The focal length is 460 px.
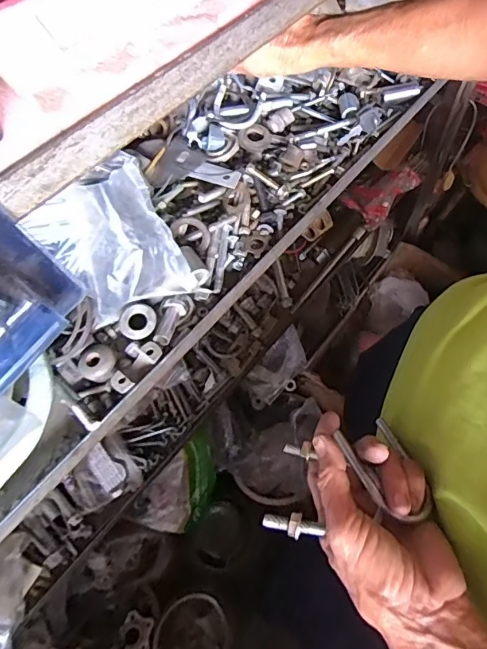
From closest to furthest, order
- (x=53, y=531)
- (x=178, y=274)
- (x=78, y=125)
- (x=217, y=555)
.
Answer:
(x=78, y=125) < (x=178, y=274) < (x=53, y=531) < (x=217, y=555)

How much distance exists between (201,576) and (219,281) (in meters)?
0.706

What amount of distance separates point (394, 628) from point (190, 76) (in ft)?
1.028

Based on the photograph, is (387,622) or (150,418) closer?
(387,622)

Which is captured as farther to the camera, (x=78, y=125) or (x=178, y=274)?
(x=178, y=274)

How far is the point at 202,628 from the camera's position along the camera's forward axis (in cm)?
91.3

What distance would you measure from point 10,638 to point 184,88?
59.8 centimetres

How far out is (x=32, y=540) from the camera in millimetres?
635

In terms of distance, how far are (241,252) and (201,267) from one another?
1.84 inches

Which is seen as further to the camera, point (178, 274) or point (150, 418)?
point (150, 418)

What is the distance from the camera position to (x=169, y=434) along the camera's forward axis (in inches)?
26.83

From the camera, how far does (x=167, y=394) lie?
69.5cm

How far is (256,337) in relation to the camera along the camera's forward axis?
701 mm

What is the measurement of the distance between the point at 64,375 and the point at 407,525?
302mm

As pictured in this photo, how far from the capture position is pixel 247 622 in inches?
43.12

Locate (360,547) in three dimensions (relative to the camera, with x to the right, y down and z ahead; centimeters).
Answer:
(7.4, 12.4, 29.7)

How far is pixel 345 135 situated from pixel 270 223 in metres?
0.150

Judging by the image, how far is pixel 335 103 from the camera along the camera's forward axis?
1.684 feet

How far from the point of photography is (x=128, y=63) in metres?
0.208

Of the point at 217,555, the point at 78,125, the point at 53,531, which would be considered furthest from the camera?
the point at 217,555

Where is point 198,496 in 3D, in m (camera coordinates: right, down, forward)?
(-0.054, 0.249, 0.835)

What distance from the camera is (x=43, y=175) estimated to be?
7.98 inches

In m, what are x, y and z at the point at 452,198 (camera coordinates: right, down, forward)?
(0.523, -0.320, 1.020)
